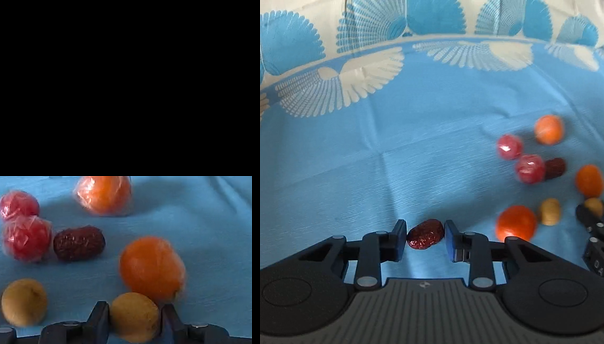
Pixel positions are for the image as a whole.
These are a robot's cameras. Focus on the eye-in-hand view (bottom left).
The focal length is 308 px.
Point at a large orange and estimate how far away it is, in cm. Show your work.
Pixel: (151, 267)
Opposite edges: (121, 252), (184, 284)
Span in pixels = √((184 − 121)² + (284 − 252)²) = 71 px
Physical span ≈ 4.0 cm
Depth = focal length × physical span / span in pixels = 308 × 4.0 / 71 = 17.4 cm
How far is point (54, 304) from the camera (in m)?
0.17
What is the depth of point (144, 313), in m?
0.14
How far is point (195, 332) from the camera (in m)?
0.10
